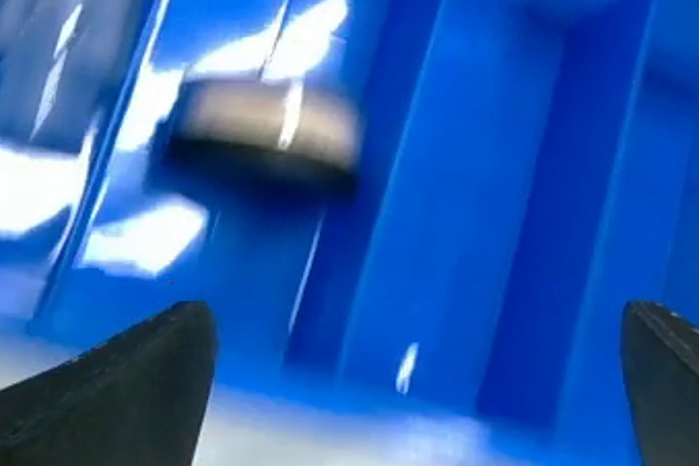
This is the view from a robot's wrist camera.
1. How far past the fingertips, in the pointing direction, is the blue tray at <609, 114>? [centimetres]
About 14.7 centimetres, forward only.
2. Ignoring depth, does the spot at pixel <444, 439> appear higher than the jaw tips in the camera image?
No.
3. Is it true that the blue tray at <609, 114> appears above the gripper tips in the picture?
Yes.
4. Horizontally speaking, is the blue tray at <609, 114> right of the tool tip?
yes
